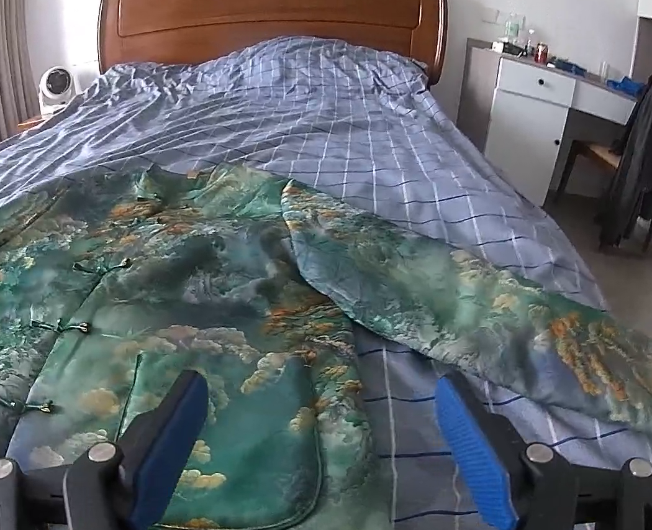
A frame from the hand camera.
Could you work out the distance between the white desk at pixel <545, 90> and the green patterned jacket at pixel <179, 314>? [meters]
Around 2.0 metres
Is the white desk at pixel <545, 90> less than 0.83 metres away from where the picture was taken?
No
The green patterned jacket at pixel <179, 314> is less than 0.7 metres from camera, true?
Yes
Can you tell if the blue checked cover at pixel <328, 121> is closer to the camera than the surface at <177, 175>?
No
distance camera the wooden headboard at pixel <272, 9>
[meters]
Around 1.6 metres
